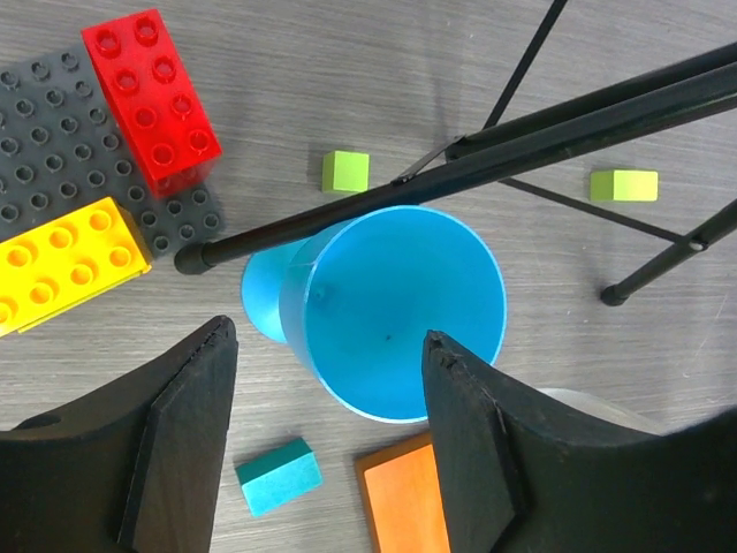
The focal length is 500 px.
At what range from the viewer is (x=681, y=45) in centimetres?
47.2

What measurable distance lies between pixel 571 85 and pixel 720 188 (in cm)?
20.7

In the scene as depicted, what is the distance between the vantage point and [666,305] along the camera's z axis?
19.02 inches

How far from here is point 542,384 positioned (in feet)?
1.41

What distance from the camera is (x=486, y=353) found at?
8.06 inches

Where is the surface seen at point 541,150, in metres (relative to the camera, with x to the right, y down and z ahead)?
(0.063, -0.046, 0.184)

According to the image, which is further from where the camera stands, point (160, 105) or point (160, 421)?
point (160, 105)

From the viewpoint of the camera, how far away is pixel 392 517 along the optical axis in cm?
35.4

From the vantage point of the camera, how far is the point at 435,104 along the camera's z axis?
373 millimetres

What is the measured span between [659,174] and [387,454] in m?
0.35

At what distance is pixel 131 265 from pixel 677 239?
298 mm

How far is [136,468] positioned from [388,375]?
0.16 meters

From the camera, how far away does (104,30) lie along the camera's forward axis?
7.41 inches

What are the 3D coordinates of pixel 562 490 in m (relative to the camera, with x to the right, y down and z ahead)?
(0.022, 0.025, 0.058)

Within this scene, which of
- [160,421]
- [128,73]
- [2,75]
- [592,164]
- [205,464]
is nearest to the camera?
[160,421]

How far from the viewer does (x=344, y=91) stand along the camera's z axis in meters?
0.34

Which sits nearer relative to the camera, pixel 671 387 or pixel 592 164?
pixel 592 164
